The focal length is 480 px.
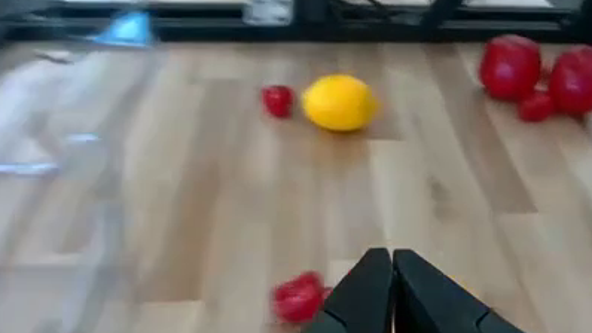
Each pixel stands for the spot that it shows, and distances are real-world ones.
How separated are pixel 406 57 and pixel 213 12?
0.823 ft

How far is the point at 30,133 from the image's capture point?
1.540 ft

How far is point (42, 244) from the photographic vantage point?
36.6cm

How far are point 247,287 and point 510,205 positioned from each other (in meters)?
0.220

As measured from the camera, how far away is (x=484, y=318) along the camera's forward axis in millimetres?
67

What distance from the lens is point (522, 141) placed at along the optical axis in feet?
1.445

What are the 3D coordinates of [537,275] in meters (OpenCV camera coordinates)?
(0.173, 0.078, 0.324)

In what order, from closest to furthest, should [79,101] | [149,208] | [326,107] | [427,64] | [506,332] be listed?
[506,332] → [149,208] → [326,107] → [79,101] → [427,64]

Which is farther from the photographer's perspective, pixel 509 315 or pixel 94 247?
pixel 94 247

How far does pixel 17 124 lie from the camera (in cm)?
48.0

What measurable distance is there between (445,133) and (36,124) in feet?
1.265

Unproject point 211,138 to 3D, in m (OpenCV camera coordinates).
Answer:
(-0.076, -0.025, 0.460)

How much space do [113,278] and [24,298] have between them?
0.055m

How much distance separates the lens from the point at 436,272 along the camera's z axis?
88 mm

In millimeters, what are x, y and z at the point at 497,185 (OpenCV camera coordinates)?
(173, 16, 397)

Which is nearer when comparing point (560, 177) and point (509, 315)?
point (509, 315)

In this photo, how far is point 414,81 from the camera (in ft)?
1.735

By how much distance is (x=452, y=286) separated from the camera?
0.081 meters

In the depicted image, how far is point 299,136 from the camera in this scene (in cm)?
45.9

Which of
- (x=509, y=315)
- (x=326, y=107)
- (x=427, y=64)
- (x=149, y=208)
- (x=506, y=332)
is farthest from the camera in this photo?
(x=427, y=64)

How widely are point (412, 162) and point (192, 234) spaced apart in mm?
196

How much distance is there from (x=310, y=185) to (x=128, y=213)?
144mm
